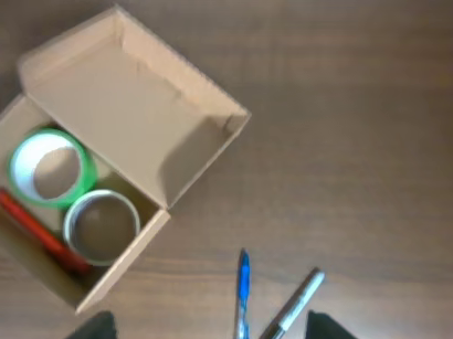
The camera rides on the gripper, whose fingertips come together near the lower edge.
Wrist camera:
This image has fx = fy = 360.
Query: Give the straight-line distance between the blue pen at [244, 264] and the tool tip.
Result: Roughly 36.9 centimetres
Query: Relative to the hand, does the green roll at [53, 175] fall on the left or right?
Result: Left
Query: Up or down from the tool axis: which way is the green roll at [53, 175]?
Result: Down
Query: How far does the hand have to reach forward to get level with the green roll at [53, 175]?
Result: Roughly 36.2 centimetres
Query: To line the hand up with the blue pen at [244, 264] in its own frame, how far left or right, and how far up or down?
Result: Right 3.8 centimetres and down 19.7 centimetres
